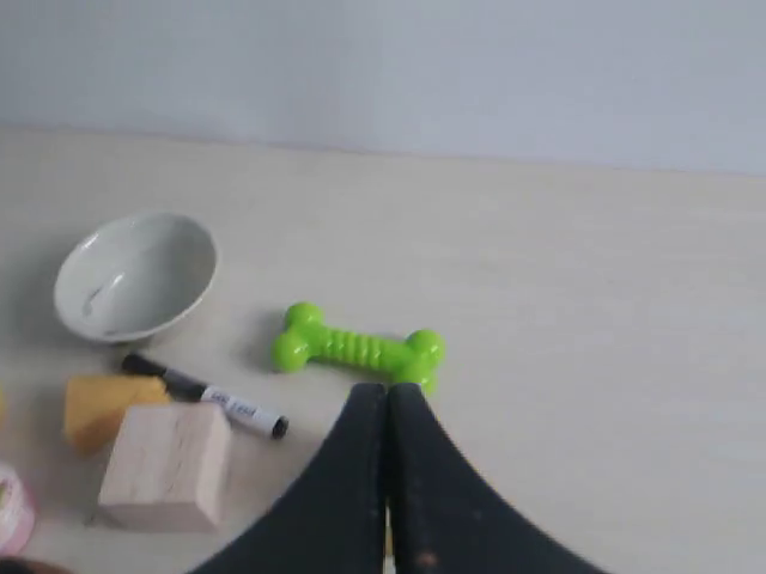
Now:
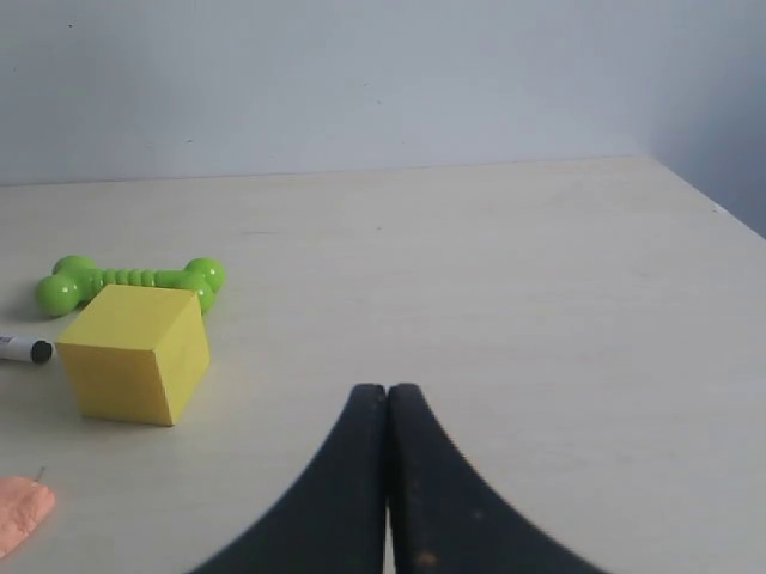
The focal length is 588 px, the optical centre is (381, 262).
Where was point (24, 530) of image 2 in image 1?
out of view
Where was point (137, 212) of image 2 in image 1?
[348, 214]
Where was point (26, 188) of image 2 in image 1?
[241, 157]
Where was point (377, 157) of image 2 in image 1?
[608, 162]
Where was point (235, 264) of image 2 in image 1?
[448, 320]
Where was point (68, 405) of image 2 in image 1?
hidden
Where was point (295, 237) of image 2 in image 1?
[509, 284]
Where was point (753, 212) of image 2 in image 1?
out of view
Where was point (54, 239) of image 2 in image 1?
[275, 247]
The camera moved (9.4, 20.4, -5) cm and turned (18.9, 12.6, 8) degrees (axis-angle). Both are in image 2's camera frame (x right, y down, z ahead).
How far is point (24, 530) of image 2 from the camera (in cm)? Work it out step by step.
In image 1: out of view, so can't triangulate
Estimated depth ≈ 28.1 cm
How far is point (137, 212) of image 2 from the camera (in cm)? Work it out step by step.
In image 1: (348, 214)
Lens distortion: small
With the camera's turn undone = (348, 214) rotated by (-18.9, -12.6, -8) degrees = (218, 428)
Shift in y = 428 - 212 = 216 px
Pixels from centre = 428 - 262 = 166 px
Depth = (focal length × move down - pixels from centre × move ahead) / shift = (588 × 20.4 - 166 × (-5)) / 216 = (11995.2 - (-830)) / 216 = 12825.2 / 216 = 59.4 cm
